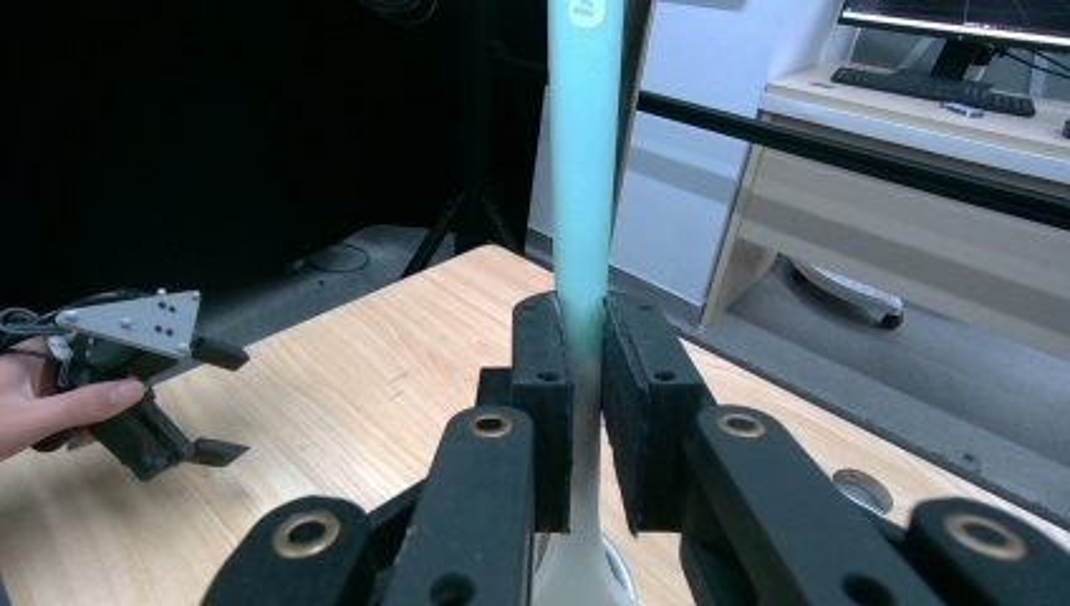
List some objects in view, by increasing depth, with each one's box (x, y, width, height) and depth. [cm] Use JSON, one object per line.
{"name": "white desk", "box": [702, 66, 368, 293], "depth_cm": 121.7}
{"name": "black keyboard", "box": [830, 68, 205, 48], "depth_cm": 137.7}
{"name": "black tripod", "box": [404, 0, 116, 278], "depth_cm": 177.9}

